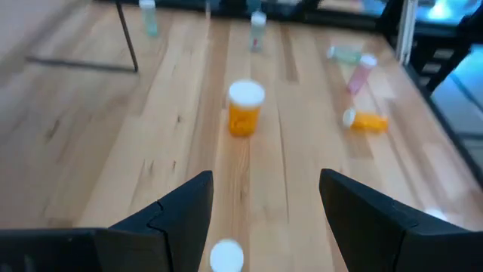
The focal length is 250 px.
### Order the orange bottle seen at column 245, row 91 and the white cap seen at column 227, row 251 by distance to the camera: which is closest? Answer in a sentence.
Between the orange bottle seen at column 245, row 91 and the white cap seen at column 227, row 251, the one closer to the camera is the white cap.

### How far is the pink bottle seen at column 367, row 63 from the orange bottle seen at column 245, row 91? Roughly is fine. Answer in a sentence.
The vector from the pink bottle seen at column 367, row 63 to the orange bottle seen at column 245, row 91 has a length of 9 inches.

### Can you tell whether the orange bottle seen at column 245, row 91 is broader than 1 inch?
yes

